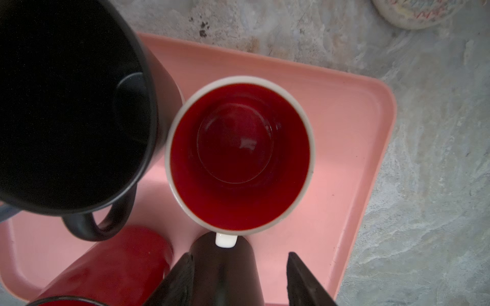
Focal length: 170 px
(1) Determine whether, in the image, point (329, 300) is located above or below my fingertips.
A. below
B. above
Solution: A. below
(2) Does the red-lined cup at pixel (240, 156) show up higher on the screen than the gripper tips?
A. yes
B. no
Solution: A. yes
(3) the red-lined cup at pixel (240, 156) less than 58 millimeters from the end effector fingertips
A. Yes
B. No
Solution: B. No
